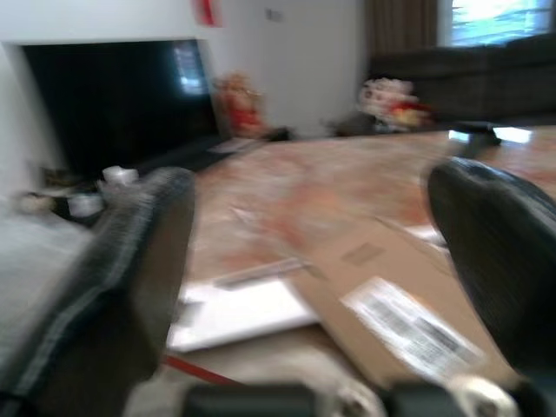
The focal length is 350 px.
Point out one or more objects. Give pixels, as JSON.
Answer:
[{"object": "white sheet", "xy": [234, 313]}]

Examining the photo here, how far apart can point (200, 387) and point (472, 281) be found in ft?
0.214

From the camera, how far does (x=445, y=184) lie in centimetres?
9.1

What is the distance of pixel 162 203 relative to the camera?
0.240 ft

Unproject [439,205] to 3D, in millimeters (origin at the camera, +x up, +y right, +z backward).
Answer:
(-1, 45, -96)

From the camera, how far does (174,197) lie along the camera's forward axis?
3.09 inches

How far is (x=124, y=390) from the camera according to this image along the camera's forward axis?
65 mm

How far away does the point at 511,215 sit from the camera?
0.067 m

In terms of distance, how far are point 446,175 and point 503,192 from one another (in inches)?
0.78

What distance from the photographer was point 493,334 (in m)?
0.076

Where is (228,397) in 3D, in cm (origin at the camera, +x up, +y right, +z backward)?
(-2.9, -0.7, -5.2)

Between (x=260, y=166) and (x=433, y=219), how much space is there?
872 mm

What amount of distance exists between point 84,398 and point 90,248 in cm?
2.4

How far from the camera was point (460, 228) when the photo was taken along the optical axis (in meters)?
0.085

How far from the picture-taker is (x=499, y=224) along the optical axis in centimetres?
7.0
